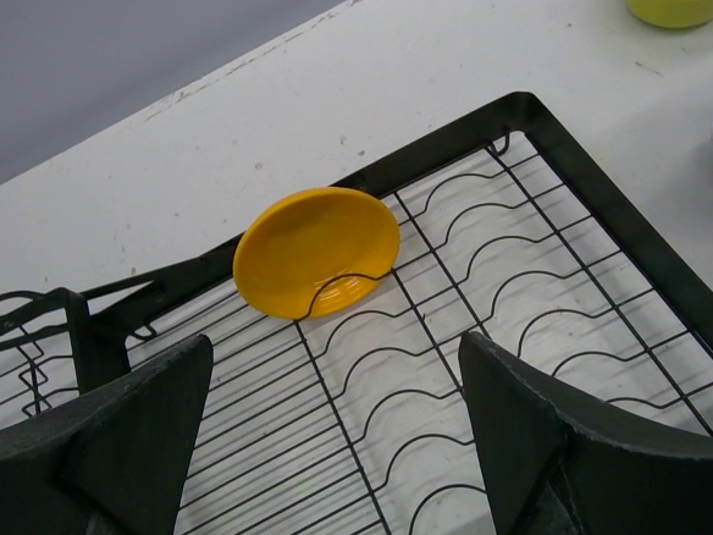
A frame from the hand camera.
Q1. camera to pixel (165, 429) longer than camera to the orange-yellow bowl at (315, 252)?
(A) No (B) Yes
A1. (A)

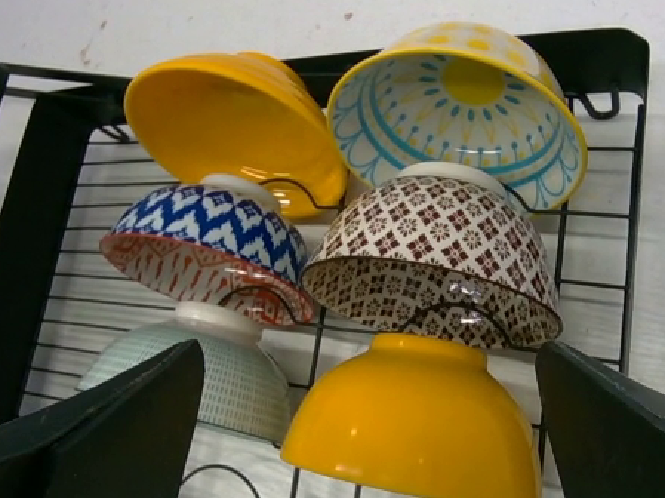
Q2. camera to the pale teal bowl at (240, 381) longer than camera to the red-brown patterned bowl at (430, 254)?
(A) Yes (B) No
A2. (A)

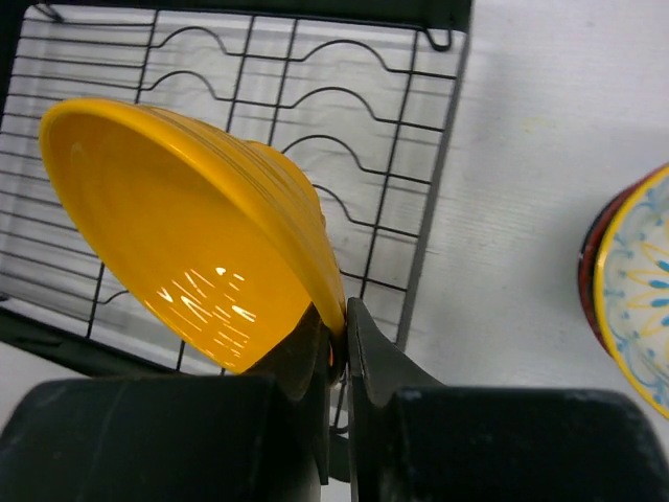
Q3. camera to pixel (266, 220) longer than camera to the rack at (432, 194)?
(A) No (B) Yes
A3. (A)

